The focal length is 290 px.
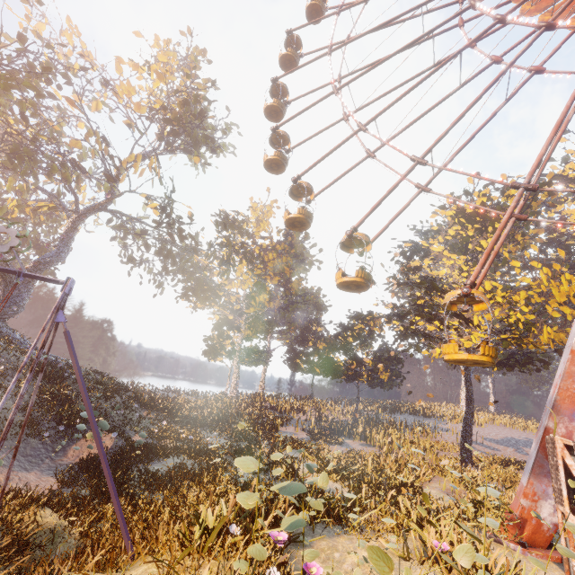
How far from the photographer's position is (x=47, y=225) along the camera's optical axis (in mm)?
39500

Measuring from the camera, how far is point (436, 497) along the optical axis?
14.3m

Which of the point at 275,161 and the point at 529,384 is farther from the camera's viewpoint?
the point at 529,384

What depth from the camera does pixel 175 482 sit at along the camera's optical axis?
1106 cm

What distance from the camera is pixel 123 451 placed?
1436cm

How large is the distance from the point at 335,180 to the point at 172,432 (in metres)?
18.9

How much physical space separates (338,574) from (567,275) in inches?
723

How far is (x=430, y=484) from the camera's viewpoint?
16.0 m

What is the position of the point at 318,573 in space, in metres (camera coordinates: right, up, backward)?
(0.54, -5.02, -5.04)

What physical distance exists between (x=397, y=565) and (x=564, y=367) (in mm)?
9959

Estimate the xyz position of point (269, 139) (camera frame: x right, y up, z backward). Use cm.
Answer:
(-126, 1059, -2061)

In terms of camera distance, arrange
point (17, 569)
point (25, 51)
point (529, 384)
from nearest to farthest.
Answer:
point (17, 569)
point (25, 51)
point (529, 384)

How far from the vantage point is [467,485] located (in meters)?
15.4

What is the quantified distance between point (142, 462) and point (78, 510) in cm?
420

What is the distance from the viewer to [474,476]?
16.4m

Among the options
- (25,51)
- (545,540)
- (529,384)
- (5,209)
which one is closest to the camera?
(545,540)

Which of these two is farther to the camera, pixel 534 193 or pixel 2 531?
pixel 534 193

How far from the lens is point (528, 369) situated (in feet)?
77.9

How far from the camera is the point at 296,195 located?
18.2 meters

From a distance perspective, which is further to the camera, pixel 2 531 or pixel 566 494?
pixel 566 494

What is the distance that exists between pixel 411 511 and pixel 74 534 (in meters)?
10.6

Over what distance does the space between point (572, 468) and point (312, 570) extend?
369 inches

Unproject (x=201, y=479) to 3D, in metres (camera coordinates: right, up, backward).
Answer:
(-3.53, -7.89, -11.83)
